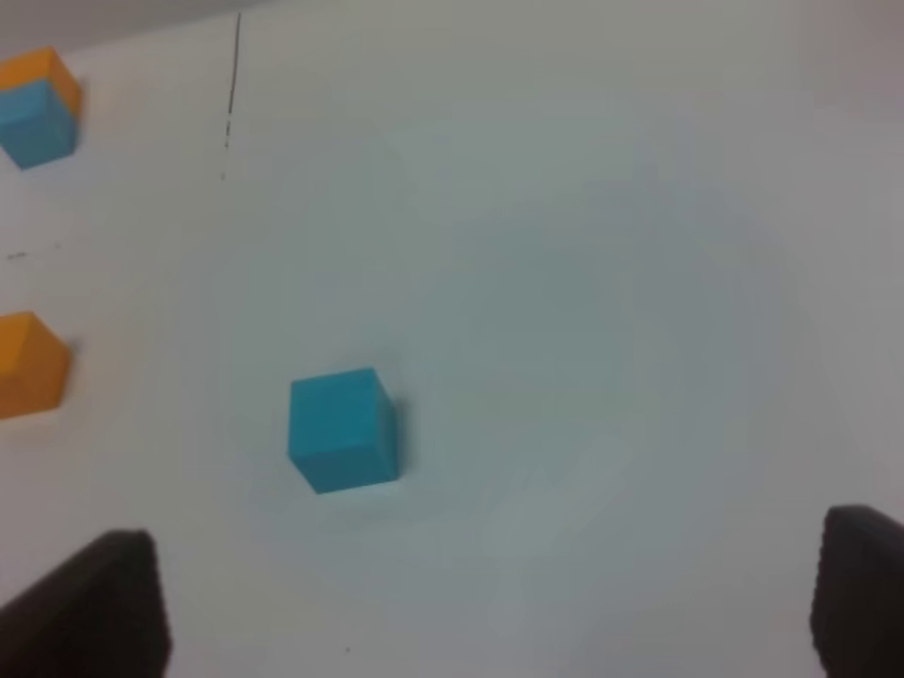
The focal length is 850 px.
> Side of the cyan block with respect to the end effector: left or right? Tell me briefly.
Should be left.
> What forward distance along the approach axis separates the fingertips from the cyan block? Tell me briefly.
246 mm from the fingertips.
